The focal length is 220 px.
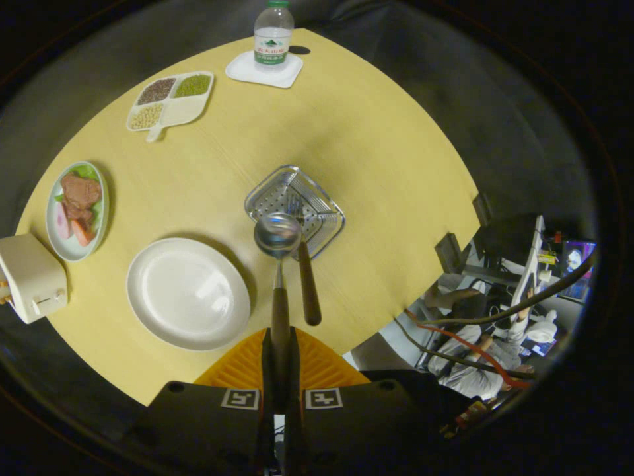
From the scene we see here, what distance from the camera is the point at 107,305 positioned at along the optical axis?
0.241m

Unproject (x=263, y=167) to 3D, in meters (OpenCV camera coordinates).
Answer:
(-0.079, -0.126, 0.312)

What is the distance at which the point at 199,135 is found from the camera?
283 millimetres

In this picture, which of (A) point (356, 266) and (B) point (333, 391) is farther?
(A) point (356, 266)

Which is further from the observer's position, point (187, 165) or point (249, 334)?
point (249, 334)

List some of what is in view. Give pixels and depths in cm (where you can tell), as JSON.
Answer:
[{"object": "white plate", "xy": [187, 292], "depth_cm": 28.2}, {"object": "table", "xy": [372, 145], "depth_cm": 35.4}, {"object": "white coaster", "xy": [264, 71]}, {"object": "wire cutlery holder", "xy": [277, 196]}, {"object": "fork", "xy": [306, 274]}, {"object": "cream toaster", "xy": [29, 277]}]

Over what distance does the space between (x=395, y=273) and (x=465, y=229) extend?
23.9 centimetres

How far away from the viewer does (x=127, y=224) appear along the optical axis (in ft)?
0.840

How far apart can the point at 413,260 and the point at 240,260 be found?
0.304 metres

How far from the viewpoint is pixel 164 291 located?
27.0 centimetres

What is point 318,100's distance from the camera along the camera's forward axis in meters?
0.331

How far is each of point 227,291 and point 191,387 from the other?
10.26 inches

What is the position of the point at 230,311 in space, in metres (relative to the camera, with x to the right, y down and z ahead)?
(-0.131, 0.130, 0.298)

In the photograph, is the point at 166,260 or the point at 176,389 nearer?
the point at 176,389

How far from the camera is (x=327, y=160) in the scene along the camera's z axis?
1.100 ft

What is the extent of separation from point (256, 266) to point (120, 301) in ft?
0.906

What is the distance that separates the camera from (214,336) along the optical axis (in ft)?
0.956

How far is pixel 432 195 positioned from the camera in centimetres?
38.8
